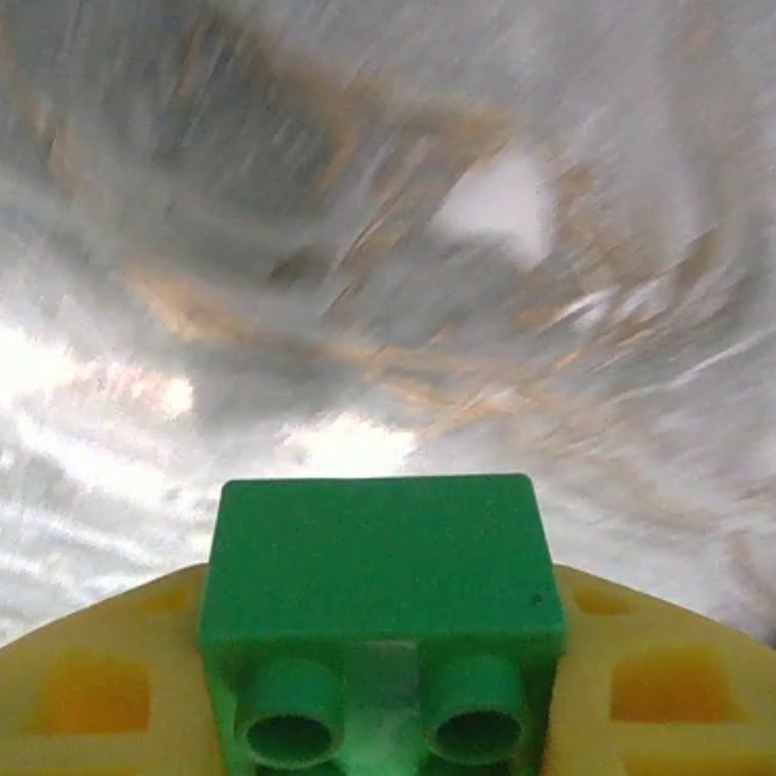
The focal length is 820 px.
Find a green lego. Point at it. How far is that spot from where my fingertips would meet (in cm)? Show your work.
Where the fingertips would meet: at (375, 619), depth ~ 9.3 cm
Green lego: at (383, 623), depth ~ 7.0 cm
Forward = object depth - fingertip depth = 7.0 - 9.3 = -2.3 cm
Right of the fingertips ~ 0.0 cm
Down from the fingertips ~ -0.8 cm
Distance = sqrt(forward**2 + right**2 + down**2) = sqrt((-2.3)**2 + 0.0**2 + (-0.8)**2) = 2.4 cm
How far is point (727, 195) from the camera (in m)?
0.141
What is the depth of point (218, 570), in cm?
7.5
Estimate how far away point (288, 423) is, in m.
0.140
